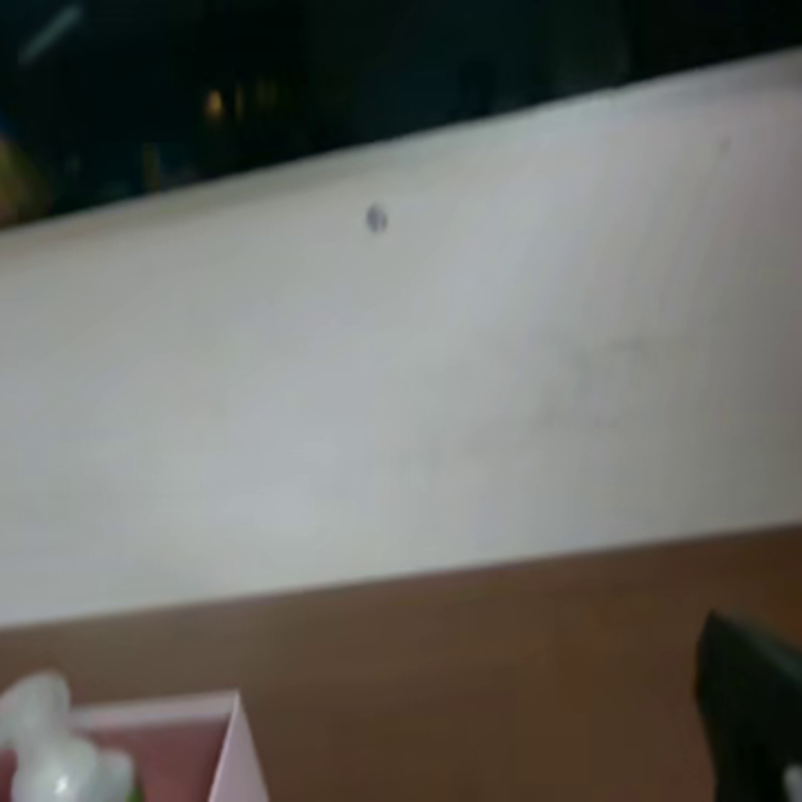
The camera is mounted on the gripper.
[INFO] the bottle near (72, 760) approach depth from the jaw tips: 0.161 metres.
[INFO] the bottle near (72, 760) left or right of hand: Left.
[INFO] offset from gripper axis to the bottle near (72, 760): Left: 0.105 metres and down: 0.220 metres.
